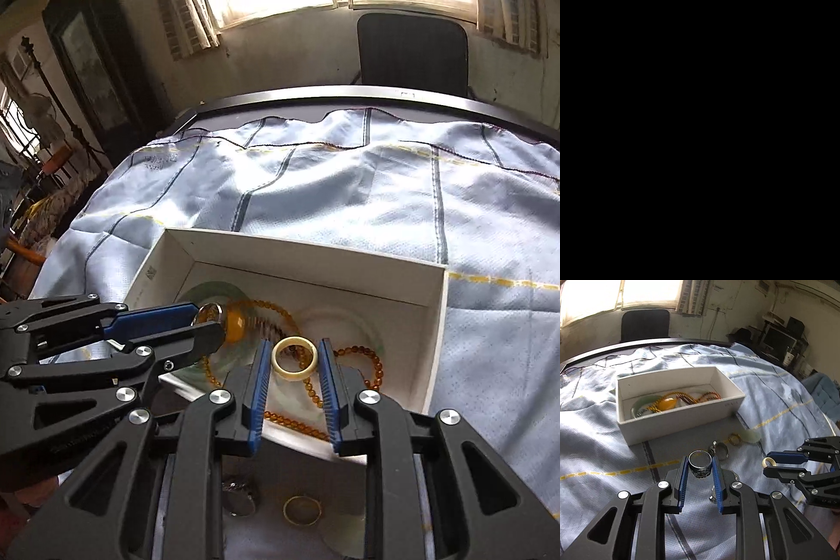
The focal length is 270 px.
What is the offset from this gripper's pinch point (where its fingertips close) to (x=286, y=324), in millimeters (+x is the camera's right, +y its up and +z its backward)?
(-4, 12, -22)

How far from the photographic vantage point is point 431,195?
19.8 cm

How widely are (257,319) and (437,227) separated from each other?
150mm

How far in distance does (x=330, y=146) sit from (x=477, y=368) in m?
0.256

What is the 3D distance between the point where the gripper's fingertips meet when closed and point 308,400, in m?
0.030

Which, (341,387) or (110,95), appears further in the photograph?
(110,95)

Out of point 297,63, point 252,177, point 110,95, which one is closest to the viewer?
point 252,177

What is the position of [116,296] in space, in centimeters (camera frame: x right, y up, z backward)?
(-15.0, -1.5, -20.9)

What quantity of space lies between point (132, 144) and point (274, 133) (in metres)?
1.471

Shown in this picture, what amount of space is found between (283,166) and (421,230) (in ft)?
0.527

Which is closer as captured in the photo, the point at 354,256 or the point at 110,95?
the point at 354,256

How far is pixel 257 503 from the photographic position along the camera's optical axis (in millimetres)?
110

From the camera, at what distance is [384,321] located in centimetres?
14.6

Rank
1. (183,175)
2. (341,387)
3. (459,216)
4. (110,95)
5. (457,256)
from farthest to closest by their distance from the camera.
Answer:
(110,95) → (183,175) → (459,216) → (457,256) → (341,387)

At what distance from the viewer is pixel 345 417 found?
2.82 inches

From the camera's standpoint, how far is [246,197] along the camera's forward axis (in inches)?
8.61

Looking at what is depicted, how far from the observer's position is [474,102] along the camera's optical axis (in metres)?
0.268

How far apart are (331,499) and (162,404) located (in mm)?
126

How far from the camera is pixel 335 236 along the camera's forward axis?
0.192 metres

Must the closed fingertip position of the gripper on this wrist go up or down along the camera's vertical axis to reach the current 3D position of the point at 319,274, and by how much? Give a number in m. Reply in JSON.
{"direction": "up", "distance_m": 0.041}

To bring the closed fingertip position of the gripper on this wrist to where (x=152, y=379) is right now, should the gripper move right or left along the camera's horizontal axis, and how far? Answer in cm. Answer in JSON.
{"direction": "left", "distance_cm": 6.0}

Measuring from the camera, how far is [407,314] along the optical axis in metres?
0.143

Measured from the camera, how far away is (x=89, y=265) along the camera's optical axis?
0.757ft

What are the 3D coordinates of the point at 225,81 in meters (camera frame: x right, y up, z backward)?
(-0.288, 0.999, -1.039)

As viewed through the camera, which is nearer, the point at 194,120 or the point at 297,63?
the point at 194,120

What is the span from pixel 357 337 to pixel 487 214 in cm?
16.2

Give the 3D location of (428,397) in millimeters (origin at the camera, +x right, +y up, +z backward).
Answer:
(56, -45, -82)
